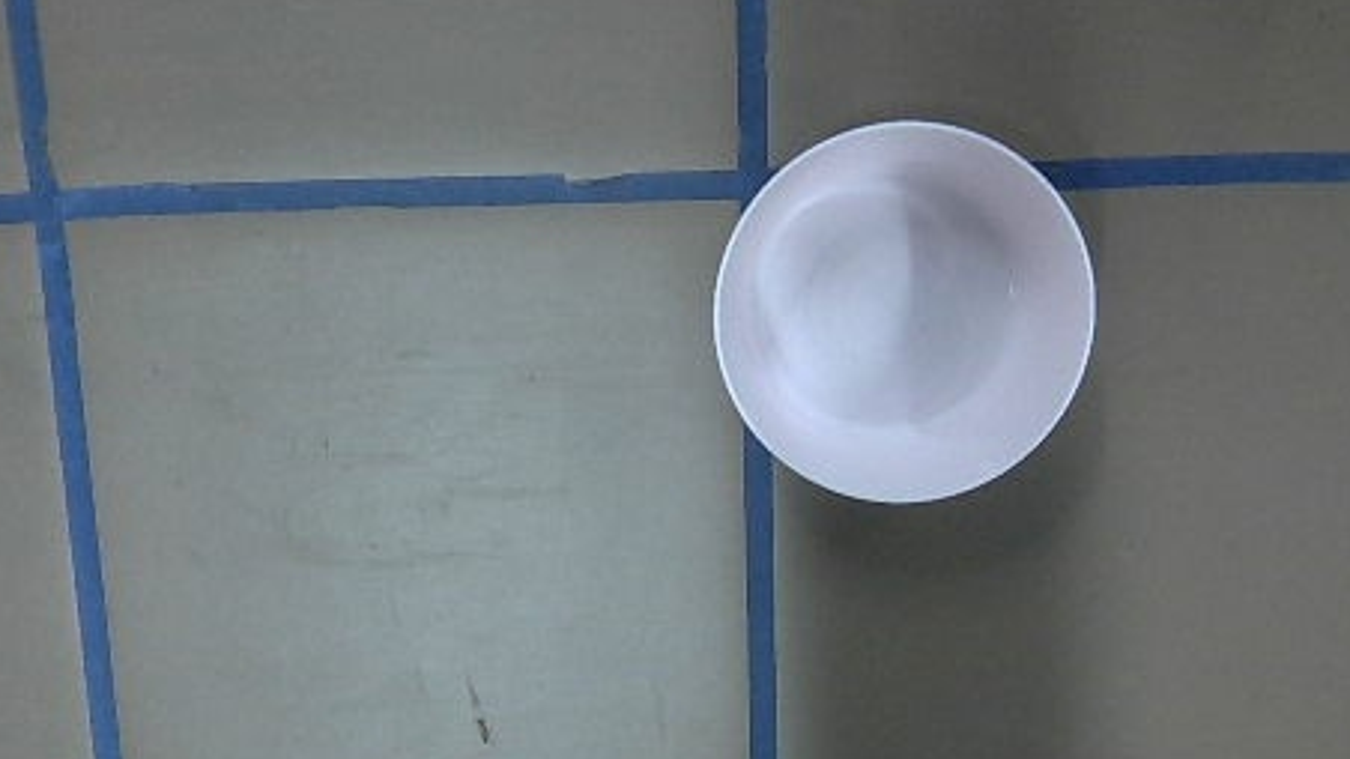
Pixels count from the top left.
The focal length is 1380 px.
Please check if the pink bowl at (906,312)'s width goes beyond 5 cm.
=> Yes.
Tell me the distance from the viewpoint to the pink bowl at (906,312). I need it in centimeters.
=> Around 47.2 cm.
